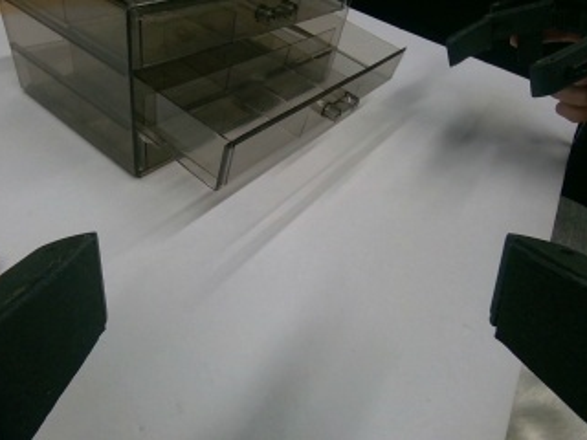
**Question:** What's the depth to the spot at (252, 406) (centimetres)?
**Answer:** 17.5 cm

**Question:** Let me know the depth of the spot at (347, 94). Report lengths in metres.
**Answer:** 0.280 m

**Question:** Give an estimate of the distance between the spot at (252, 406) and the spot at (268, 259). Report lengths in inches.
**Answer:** 3.3 in

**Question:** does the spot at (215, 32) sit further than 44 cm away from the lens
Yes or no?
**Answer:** no

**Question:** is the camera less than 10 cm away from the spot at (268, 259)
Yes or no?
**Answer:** no

